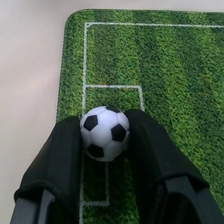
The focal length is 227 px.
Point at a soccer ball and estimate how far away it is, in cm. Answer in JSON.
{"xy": [105, 133], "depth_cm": 8.2}
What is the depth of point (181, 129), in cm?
10.8
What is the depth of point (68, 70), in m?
0.12
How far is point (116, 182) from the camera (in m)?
0.09
